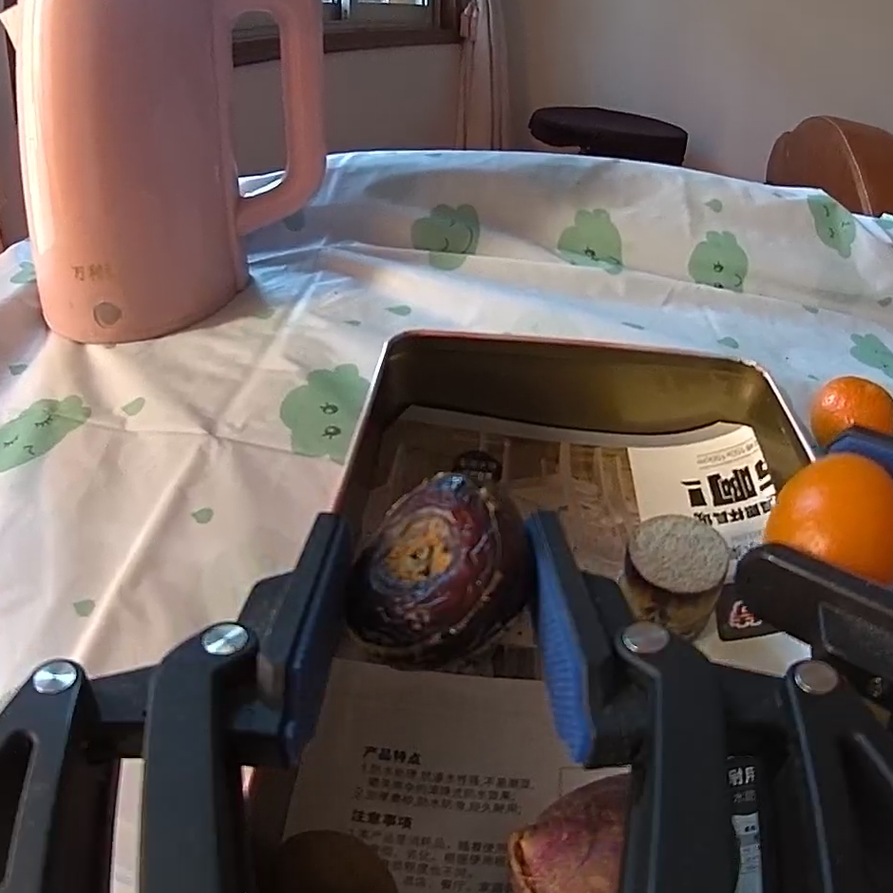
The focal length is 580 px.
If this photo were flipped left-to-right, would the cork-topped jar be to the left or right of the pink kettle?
left
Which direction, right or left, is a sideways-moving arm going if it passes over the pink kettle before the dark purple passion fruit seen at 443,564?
right
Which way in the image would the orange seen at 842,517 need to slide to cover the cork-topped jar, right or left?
left
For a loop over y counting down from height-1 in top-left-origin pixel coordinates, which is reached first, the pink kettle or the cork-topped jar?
the cork-topped jar
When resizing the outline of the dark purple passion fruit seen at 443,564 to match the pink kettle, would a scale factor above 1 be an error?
no
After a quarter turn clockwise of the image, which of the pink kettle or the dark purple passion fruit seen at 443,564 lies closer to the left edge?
the dark purple passion fruit
